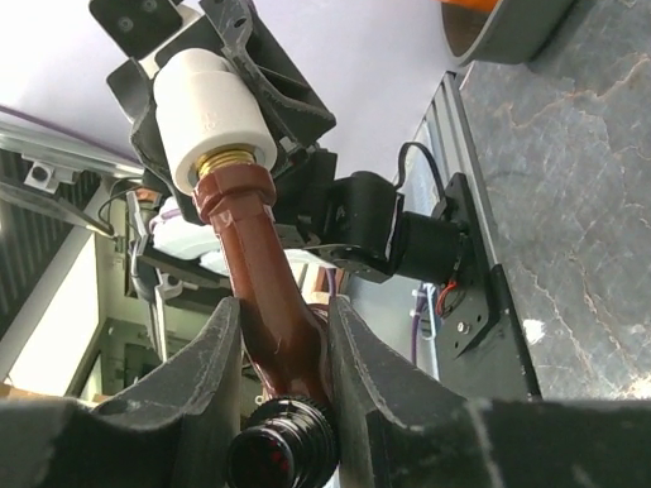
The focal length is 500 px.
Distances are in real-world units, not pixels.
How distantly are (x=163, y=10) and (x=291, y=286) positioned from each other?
0.221 metres

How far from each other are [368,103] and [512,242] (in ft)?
1.268

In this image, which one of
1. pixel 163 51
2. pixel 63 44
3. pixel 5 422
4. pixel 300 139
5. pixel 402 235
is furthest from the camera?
pixel 63 44

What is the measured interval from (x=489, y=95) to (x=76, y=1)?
0.548 meters

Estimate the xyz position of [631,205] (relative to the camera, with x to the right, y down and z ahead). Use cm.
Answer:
(17.5, -2.2, 29.0)

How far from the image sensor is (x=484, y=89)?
0.540 m

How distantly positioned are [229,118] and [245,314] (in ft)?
0.221

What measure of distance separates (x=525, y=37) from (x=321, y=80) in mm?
339

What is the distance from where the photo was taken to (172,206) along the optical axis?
0.537 metres

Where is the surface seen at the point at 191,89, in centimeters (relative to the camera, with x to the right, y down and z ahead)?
(-4.8, -5.5, 17.2)

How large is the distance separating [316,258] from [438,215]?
0.162 m

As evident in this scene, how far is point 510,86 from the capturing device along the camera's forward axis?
480 mm

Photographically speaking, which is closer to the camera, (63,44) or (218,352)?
(218,352)

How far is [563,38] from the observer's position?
405 millimetres

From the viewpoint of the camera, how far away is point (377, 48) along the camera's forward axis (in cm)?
66.8

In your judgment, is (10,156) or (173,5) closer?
(173,5)

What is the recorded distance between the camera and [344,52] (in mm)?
674

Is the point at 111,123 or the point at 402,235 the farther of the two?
the point at 111,123

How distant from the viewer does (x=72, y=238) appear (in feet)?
13.236

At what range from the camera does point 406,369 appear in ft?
0.297

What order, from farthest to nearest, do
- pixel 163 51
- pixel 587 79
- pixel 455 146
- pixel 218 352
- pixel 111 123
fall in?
pixel 111 123 → pixel 455 146 → pixel 587 79 → pixel 163 51 → pixel 218 352

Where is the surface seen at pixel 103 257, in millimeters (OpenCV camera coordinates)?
(-1899, 113, 4113)

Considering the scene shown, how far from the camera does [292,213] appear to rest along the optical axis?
0.388 m
